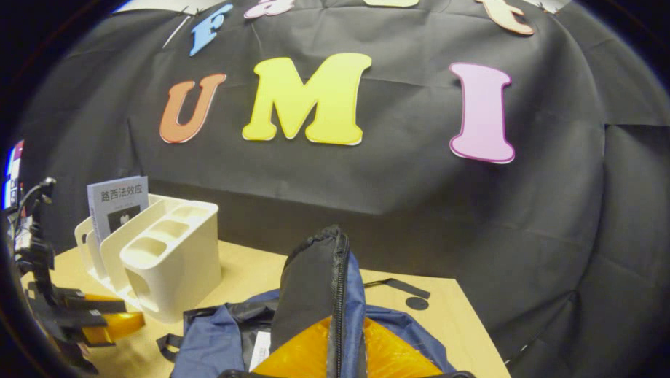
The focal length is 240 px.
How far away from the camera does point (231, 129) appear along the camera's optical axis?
68.7cm

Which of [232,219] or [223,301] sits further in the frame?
[232,219]

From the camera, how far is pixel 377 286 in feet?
1.73

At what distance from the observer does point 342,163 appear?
1.949 ft

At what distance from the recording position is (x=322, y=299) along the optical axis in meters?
0.14

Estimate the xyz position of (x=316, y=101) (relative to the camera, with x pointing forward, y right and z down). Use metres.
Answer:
(0.614, -0.051, -0.274)

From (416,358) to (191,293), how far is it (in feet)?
1.42

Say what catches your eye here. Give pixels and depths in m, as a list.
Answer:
- schoolbag (210, 343): 0.241 m

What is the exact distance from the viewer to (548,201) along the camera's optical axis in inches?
17.52

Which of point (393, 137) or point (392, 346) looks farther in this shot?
point (393, 137)

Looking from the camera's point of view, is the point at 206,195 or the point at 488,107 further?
the point at 206,195

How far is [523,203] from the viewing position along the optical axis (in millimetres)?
472

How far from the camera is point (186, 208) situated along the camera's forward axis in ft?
1.50

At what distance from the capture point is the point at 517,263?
48.5 centimetres

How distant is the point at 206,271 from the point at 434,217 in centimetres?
53.4

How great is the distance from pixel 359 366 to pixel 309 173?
56.7cm

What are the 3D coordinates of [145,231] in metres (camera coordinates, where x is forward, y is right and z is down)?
(0.341, -0.361, 0.067)

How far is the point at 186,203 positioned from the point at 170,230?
0.316 feet
